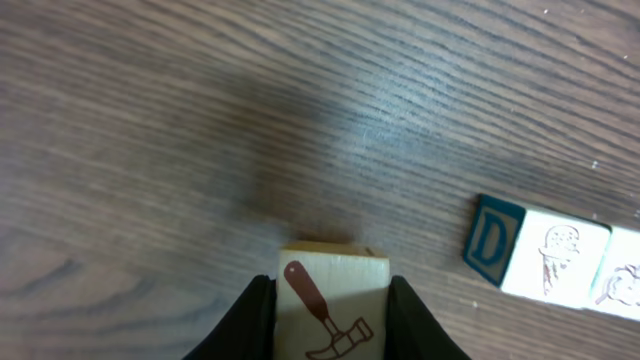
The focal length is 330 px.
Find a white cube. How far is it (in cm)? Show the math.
Pixel: (534, 250)
Edge pixels: (522, 296), (546, 209)
Span in pixels = sqrt((546 - 522)^2 + (296 - 209)^2) = 90 px
Actual span: about 3.0 cm
Distance from the camera = focal length * actual span / span in pixels = 330 * 3.0 / 90 = 11.0 cm
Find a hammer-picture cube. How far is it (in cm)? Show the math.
Pixel: (334, 279)
Edge pixels: (277, 300), (385, 305)
Span in pixels = sqrt((385 - 277)^2 + (305 - 300)^2) = 108 px
Actual span: about 2.7 cm
Distance from the camera = focal length * actual span / span in pixels = 330 * 2.7 / 108 = 8.3 cm
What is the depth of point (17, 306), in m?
0.133
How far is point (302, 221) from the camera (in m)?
0.133
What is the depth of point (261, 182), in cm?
13.0
